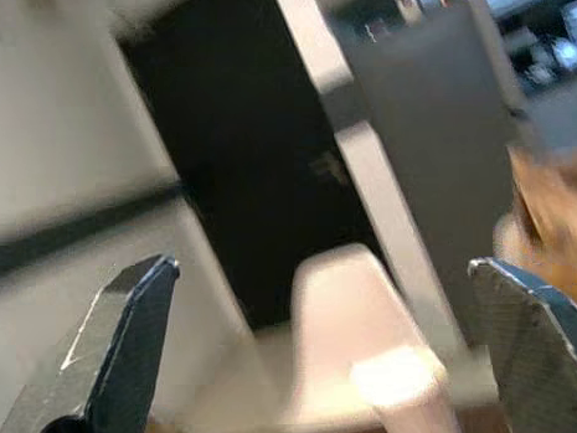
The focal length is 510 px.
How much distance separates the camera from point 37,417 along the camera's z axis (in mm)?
67

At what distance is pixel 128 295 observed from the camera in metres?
0.085

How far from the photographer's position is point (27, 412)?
6.8cm

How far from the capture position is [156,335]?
9.5cm

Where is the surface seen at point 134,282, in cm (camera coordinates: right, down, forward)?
(-2.7, 1.2, 9.0)

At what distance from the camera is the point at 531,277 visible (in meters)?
0.096

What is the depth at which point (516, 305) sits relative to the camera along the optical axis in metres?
0.091

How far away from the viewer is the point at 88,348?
0.076 meters

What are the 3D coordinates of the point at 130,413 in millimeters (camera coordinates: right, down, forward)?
(-24, 31, 80)

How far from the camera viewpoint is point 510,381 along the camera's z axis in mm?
92

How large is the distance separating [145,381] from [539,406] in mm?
65

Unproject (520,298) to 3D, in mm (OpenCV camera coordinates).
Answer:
(42, 15, 90)

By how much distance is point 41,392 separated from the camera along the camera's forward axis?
0.230ft
